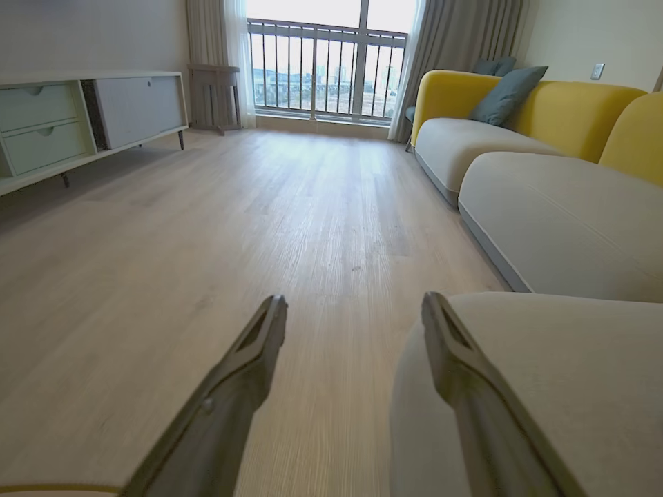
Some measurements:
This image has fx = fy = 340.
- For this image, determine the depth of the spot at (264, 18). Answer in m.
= 3.265
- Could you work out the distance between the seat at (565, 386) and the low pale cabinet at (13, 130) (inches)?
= 68.8
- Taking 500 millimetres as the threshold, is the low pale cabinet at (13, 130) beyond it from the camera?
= yes
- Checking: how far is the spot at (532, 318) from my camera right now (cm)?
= 37.3
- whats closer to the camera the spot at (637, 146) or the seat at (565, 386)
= seat at (565, 386)
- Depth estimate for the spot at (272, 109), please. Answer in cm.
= 364.0
